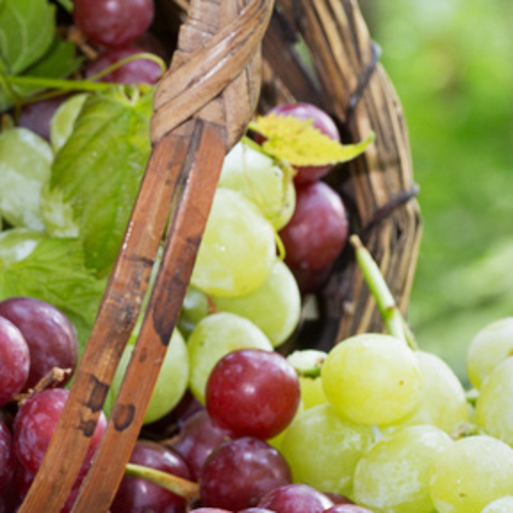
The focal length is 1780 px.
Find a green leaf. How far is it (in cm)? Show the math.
Pixel: (104, 170)
Opposite edges: (91, 269), (118, 88)
Size in the image = √((118 - 91)² + (269 - 88)²) = 183 px
Real size ≈ 4.1 cm
Depth = focal length × real size / size in the image = 1780 × 4.1 / 183 = 39.9 cm
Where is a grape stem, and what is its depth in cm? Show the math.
Pixel: (382, 294)
Opposite edges: (351, 236), (410, 348)
Size in the image = √((410 - 351)² + (348 - 236)²) = 127 px
Real size ≈ 3.0 cm
Depth = focal length × real size / size in the image = 1780 × 3.0 / 127 = 42.0 cm
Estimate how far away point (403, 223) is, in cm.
45.0
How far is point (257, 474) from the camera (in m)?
0.367
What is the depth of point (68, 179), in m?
0.405
